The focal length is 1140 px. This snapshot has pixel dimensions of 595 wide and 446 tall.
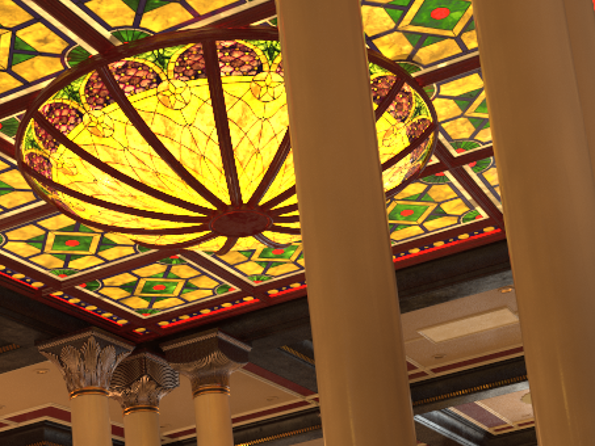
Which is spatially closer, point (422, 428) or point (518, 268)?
point (518, 268)

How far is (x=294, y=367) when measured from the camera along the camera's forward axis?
41.4ft

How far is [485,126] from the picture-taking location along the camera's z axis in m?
8.77

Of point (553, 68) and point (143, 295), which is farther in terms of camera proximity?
point (143, 295)

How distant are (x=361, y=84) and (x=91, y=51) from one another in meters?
3.16

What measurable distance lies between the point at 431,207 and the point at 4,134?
3540mm

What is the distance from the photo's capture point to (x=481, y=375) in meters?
14.3

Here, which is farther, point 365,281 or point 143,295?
point 143,295

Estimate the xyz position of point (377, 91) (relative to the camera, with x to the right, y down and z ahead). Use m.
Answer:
(0.52, -0.84, 7.83)

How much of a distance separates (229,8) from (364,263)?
10.5 feet

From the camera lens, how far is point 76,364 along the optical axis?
10.9 meters

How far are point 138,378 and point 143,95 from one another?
4638 millimetres

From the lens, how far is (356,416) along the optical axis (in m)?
4.16

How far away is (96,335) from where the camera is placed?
10902mm

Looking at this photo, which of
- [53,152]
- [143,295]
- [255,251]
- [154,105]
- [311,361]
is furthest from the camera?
[311,361]

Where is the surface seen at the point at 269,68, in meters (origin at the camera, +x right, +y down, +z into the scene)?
(-0.17, -0.92, 7.46)

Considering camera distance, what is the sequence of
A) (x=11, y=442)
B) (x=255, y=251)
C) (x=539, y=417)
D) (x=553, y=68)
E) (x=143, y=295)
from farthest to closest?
(x=11, y=442) → (x=143, y=295) → (x=255, y=251) → (x=553, y=68) → (x=539, y=417)

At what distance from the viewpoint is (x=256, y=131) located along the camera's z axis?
7.71m

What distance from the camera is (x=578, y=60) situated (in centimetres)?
520

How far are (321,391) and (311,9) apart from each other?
156 cm

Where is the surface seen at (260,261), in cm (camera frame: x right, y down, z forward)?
(-34, 36, 1063)

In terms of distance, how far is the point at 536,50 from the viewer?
4348 millimetres

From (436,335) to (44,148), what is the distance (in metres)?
6.14
